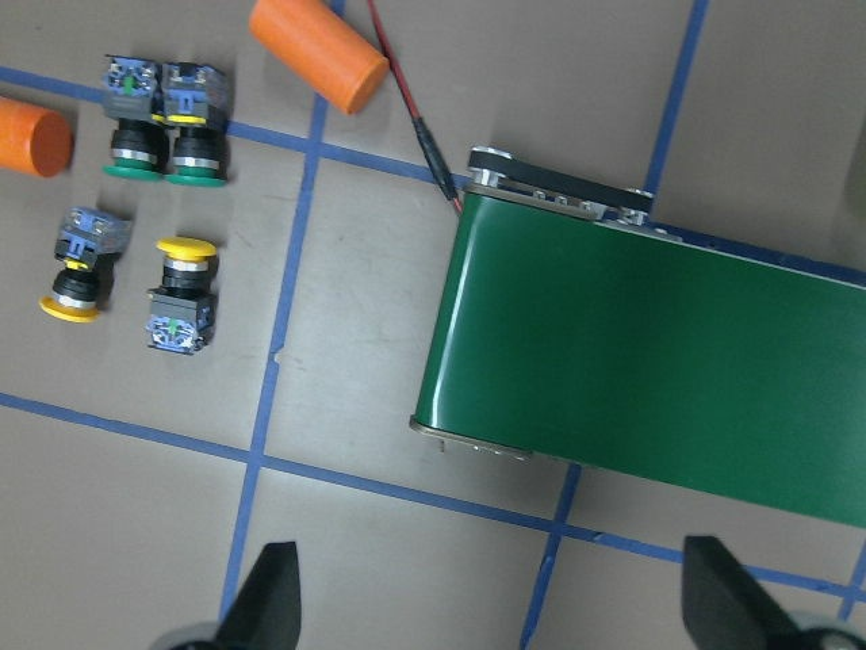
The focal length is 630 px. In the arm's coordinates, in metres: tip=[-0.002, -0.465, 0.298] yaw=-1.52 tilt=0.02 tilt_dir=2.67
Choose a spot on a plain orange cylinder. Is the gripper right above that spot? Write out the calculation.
Plain orange cylinder: pixel (34, 132)
Going straight down, the gripper lands at: (463, 369)
Offset right in the image: about -0.279 m
Offset up in the image: about 0.157 m
Image right, in the arm's axes = (cos(yaw), sin(yaw)) = (cos(-1.52), sin(-1.52)) = (0.051, -0.999)
Image up, in the arm's axes = (-sin(yaw), cos(yaw)) = (0.999, 0.051)
Move = offset right * image right + offset up * image up = -0.279 * (0.051, -0.999) + 0.157 * (0.999, 0.051) = (0.143, 0.287) m
New position = tip + move = (-0.002, -0.465) + (0.143, 0.287) = (0.141, -0.178) m
Distance to move = sqrt(0.143^2 + 0.287^2) = 0.321 m
Lined up (within 0.02 m)? 0.321 >= 0.02, so no
